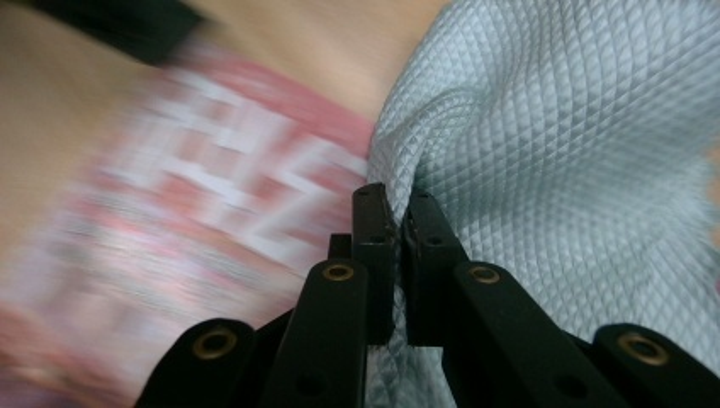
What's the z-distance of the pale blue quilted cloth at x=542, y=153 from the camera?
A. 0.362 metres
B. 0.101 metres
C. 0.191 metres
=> B
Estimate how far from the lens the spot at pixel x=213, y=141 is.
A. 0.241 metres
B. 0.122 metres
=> B
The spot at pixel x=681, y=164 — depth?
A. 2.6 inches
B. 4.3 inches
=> B
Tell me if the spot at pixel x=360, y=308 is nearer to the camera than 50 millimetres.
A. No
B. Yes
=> A
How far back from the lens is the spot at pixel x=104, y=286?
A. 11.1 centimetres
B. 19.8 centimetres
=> A
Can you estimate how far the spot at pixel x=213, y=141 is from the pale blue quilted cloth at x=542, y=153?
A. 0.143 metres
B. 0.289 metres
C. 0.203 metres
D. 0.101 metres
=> D
